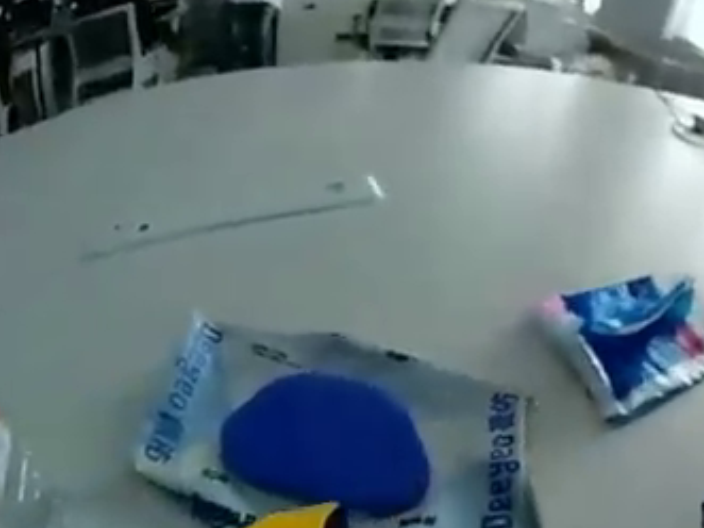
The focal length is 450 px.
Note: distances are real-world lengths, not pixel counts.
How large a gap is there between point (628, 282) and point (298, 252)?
27.3cm

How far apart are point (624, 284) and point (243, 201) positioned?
35.7cm

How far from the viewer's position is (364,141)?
21.70 inches

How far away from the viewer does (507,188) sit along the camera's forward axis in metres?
0.457

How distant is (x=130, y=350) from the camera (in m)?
0.289

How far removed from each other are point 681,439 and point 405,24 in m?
3.201

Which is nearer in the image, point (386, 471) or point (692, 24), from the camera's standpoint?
point (386, 471)

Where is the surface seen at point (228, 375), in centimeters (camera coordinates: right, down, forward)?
(-7.5, 6.1, 25.3)

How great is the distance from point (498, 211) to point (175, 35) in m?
2.953

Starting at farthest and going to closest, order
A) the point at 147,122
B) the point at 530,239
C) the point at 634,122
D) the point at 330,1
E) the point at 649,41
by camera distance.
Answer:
the point at 330,1
the point at 649,41
the point at 634,122
the point at 147,122
the point at 530,239

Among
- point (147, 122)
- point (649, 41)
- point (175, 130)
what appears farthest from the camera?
point (649, 41)

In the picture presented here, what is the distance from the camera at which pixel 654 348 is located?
0.852ft

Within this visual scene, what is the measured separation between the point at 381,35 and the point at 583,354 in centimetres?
311.5

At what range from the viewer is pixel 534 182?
475mm

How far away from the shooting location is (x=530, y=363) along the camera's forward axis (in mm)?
268

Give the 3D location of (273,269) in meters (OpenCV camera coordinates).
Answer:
(-0.062, 0.003, 0.351)

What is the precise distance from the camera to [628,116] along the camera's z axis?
76.7 cm

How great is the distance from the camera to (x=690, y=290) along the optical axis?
0.264m

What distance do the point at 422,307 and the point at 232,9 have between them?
2.653m

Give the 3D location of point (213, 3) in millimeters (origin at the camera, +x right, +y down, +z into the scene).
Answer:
(-956, -1516, 2298)

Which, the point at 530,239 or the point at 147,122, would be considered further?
the point at 147,122

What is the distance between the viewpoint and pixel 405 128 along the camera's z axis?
59.0 cm

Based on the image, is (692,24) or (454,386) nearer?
(454,386)
